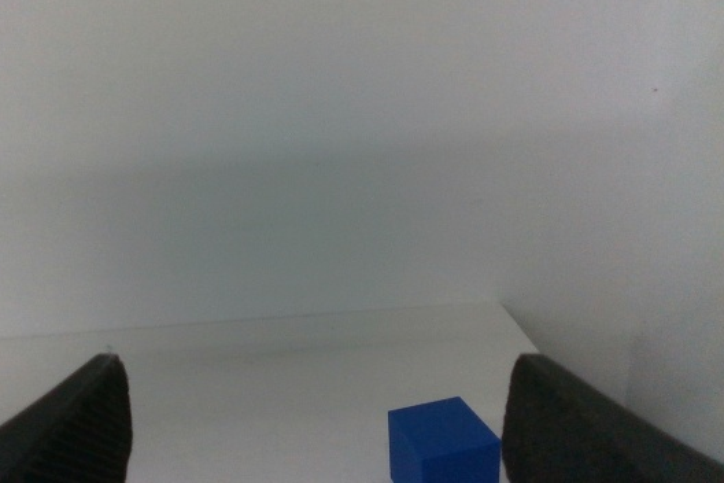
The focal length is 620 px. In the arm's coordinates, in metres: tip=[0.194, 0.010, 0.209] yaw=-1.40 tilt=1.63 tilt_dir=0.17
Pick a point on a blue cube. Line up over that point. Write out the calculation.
Blue cube: at (443, 439)
Spot straight below the gripper: below the image
Gap right in the image ≈ 0.074 m
Gap up in the image ≈ 0.191 m
Image right, in the arm's axes = (cos(yaw), sin(yaw)) = (cos(-1.40), sin(-1.40)) = (0.170, -0.985)
Image up, in the arm's axes = (-sin(yaw), cos(yaw)) = (0.985, 0.170)
Move = gap right × image right + gap up × image up = 0.074 × (0.170, -0.985) + 0.191 × (0.985, 0.170) = (0.201, -0.040) m
Goal = tip + move = (0.194, 0.010) + (0.201, -0.040) = (0.395, -0.030) m
Length of the move = √(0.201² + (-0.040)²) = 0.205 m
Lined up before moving (within 0.02 m)? 0.205 ≥ 0.02, so no
